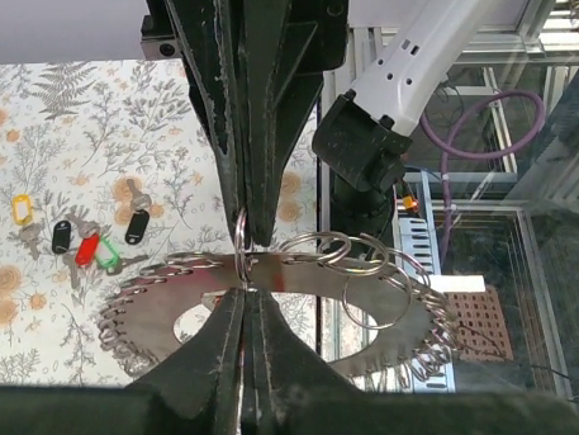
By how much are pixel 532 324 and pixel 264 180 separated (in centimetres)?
47.2

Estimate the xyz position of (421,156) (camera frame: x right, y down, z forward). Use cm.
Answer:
(16.5, -7.6, 63.8)

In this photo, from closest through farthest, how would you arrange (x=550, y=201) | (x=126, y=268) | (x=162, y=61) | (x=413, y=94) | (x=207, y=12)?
(x=207, y=12) < (x=413, y=94) < (x=126, y=268) < (x=550, y=201) < (x=162, y=61)

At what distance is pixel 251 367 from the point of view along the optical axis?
0.087m

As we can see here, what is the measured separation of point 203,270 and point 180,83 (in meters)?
0.606

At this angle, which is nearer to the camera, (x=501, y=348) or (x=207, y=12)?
(x=207, y=12)

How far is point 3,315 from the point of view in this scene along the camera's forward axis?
1.747 feet

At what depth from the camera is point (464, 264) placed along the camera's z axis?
1.823 ft

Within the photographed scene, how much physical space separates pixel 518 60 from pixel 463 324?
1.373 feet

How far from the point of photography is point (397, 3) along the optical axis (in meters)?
0.742

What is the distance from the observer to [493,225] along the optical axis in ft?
1.913

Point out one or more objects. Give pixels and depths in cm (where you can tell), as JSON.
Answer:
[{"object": "keyring", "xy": [164, 310]}, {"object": "keys", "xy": [88, 246], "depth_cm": 57.1}]

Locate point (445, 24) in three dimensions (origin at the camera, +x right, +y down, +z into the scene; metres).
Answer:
(0.133, -0.165, 0.438)

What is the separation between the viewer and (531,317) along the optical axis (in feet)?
1.712

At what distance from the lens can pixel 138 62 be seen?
2.457 ft

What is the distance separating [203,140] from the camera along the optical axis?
0.662 m

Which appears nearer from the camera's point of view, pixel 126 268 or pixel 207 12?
pixel 207 12

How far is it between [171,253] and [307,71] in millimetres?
422
